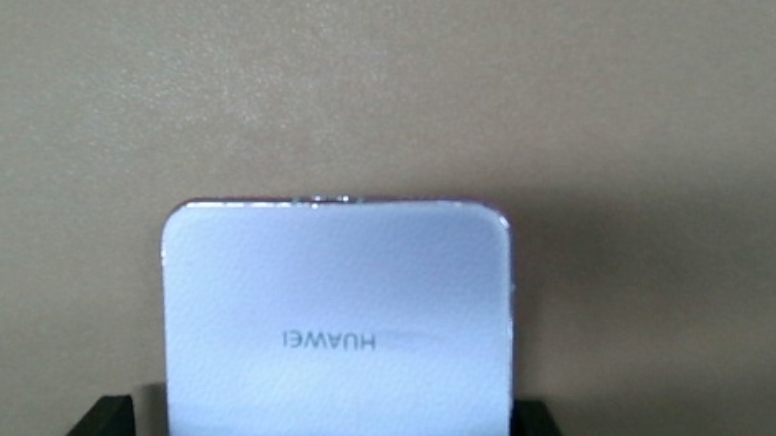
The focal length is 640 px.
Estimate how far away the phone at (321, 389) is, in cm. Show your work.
Actual size ≈ 7.3 cm
Edges: (166, 389), (511, 389)
Apparent size = 511 - 166 = 345 px
Depth = focal length · actual size / apparent size = 640 · 7.3 / 345 = 13.5 cm
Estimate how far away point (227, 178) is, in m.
0.15
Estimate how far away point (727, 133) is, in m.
0.14
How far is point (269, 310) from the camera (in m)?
0.13
